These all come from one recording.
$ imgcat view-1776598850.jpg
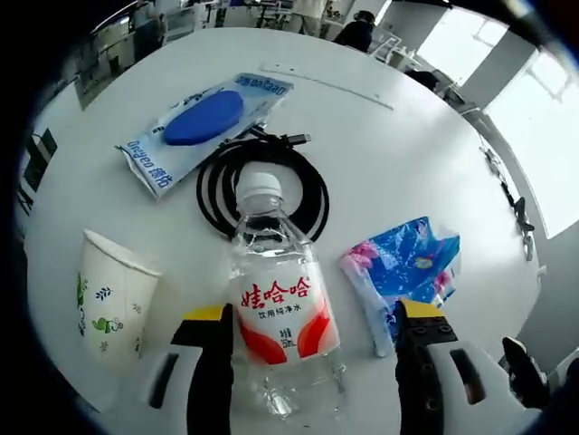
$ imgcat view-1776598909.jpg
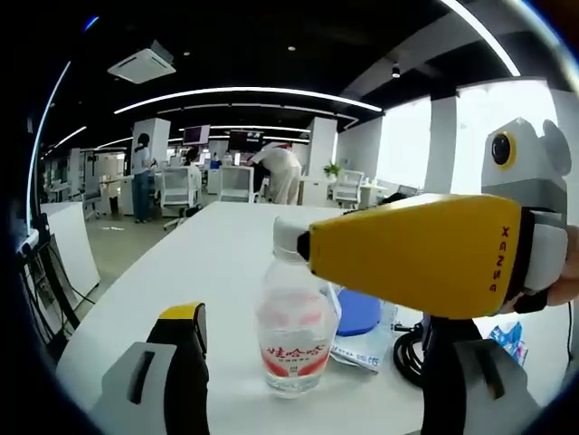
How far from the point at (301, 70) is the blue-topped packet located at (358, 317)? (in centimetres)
408.7

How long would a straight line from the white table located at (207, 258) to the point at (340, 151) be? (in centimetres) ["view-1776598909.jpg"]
645.7

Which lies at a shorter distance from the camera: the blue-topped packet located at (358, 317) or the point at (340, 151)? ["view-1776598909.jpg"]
blue-topped packet located at (358, 317)

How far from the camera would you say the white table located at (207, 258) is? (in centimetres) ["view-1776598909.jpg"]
37.7

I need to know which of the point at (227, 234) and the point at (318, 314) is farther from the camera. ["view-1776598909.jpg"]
point at (227, 234)

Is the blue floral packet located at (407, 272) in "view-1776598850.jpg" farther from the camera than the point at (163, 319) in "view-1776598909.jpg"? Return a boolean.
true

